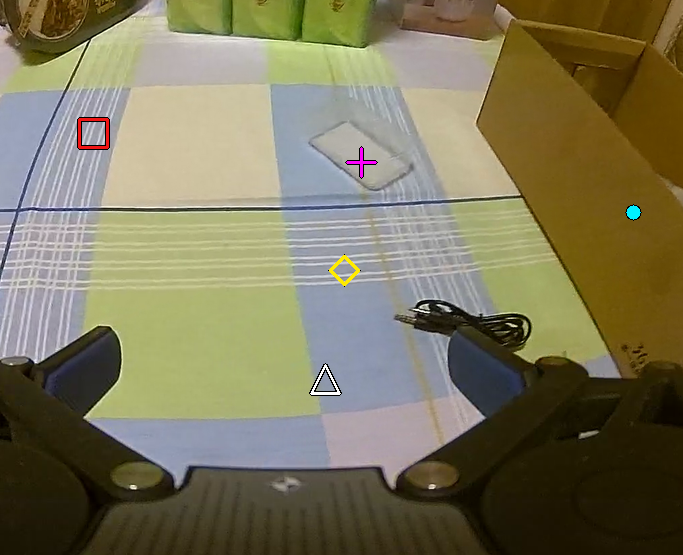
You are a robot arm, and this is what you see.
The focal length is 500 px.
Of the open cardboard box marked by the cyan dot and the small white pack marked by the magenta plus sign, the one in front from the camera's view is the open cardboard box.
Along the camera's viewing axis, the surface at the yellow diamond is 37.5 cm out.
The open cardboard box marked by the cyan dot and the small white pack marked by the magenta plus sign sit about 24.0 cm from each other.
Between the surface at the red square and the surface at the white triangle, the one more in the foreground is the surface at the white triangle.
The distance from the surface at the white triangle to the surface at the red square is 30.6 cm.
